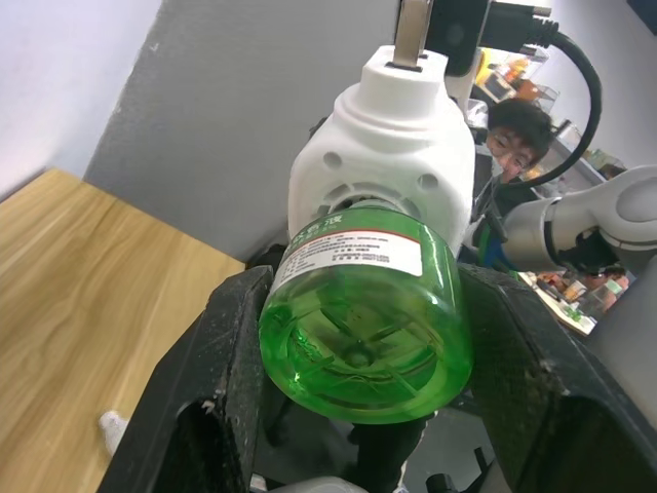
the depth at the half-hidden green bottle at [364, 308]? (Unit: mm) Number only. 77
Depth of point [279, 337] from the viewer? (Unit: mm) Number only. 83
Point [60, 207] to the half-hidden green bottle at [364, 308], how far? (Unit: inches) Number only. 20.2
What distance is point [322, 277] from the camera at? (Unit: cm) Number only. 7.7
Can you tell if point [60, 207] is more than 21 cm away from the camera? yes
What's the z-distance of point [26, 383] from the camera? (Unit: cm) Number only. 31.2
